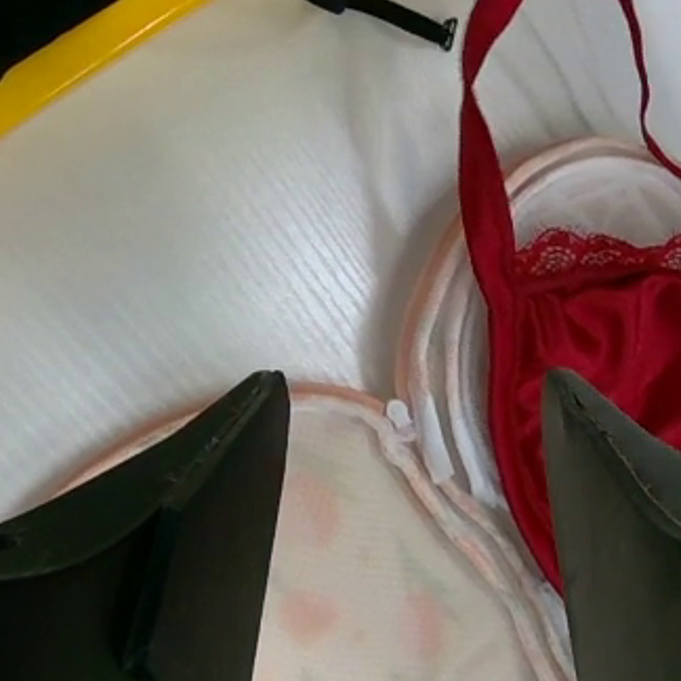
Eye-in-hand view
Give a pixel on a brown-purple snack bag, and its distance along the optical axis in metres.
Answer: Not in frame
Does this frame include the printed lobe?
Answer: Yes
